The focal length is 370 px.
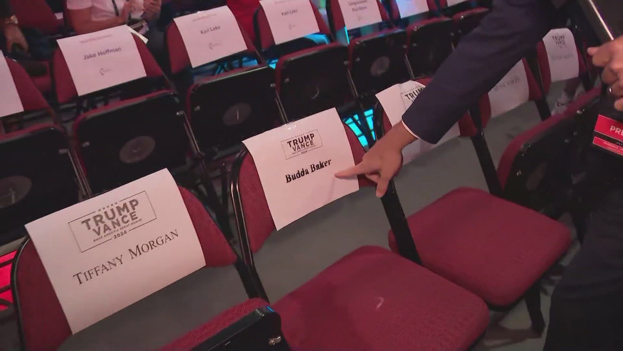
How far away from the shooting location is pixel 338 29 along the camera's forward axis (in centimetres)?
289

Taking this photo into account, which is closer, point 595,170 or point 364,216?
point 595,170

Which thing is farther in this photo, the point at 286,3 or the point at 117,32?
the point at 286,3

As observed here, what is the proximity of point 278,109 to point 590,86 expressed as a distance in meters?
1.79

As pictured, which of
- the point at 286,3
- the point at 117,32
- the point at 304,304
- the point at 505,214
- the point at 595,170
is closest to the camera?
the point at 595,170

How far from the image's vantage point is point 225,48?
2277 mm

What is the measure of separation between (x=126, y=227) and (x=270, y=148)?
1.34 feet

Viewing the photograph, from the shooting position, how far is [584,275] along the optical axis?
768 mm

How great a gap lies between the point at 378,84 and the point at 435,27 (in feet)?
1.78

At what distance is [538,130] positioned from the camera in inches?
51.1

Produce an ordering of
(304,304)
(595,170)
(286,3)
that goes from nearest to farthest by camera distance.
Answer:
1. (595,170)
2. (304,304)
3. (286,3)

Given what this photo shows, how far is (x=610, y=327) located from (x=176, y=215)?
1.01 metres

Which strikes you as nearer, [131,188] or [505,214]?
[131,188]

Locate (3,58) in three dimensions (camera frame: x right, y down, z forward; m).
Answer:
(-1.43, -0.54, 1.72)

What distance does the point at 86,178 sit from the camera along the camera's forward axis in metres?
1.61

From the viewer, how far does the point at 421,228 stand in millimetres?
1278

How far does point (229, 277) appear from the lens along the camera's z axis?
69.2 inches

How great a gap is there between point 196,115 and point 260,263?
0.78 meters

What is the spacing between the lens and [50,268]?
79 centimetres

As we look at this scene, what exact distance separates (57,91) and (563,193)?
8.12 feet

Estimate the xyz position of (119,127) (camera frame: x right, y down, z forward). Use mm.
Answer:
(-820, -203, 1580)

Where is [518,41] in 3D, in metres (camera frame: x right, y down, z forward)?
(0.44, -0.28, 0.78)

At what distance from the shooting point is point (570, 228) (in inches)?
71.2
